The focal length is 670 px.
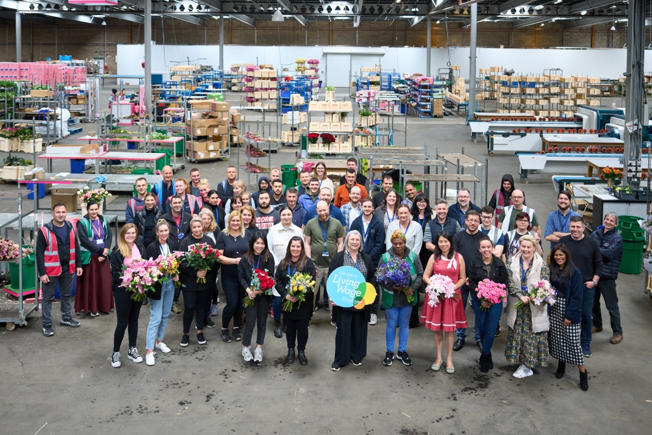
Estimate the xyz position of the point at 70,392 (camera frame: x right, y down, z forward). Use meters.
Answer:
(-2.32, 1.59, 6.09)

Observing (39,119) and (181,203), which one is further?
(39,119)

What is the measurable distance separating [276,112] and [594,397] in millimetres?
27846

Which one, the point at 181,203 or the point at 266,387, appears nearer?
the point at 266,387

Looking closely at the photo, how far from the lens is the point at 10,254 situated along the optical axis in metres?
7.79

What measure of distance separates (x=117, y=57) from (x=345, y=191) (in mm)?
40350

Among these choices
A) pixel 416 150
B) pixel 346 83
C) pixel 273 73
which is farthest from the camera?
pixel 346 83

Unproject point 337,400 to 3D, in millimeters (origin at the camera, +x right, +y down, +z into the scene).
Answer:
(105, 1641, 6016)

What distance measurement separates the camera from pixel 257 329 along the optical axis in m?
6.96

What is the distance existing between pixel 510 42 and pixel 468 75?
7.75 metres

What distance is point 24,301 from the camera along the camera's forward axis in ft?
25.7

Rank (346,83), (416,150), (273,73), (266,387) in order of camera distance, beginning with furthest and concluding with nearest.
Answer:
1. (346,83)
2. (273,73)
3. (416,150)
4. (266,387)

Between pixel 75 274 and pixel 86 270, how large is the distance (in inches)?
15.8

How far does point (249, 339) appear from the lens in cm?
670

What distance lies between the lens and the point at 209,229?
7.38m

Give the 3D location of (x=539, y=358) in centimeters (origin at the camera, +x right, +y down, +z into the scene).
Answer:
(203, 134, 639)

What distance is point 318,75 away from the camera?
32750 mm

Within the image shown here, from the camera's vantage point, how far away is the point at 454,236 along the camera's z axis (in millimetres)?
7121

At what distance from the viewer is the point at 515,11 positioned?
105 ft

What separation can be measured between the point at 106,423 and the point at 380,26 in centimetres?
4546

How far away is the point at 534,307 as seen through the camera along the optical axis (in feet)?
20.5

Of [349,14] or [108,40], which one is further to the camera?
[108,40]

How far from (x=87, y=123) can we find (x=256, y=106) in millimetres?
7777
